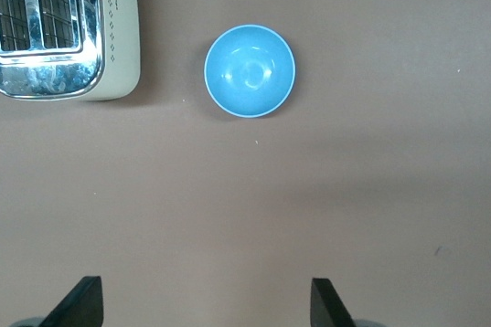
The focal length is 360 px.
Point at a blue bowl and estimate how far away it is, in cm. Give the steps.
Location: (249, 69)
Opposite edges: (250, 25), (250, 117)
Size in the image = 117 - 25 = 92 px
Physical size ≈ 13.6 cm
Depth = focal length * physical size / size in the image = 360 * 13.6 / 92 = 53.2 cm
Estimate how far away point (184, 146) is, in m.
0.603
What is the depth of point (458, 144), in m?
0.584
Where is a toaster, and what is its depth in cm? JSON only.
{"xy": [50, 17], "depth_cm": 42.6}
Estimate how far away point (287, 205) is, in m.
0.613
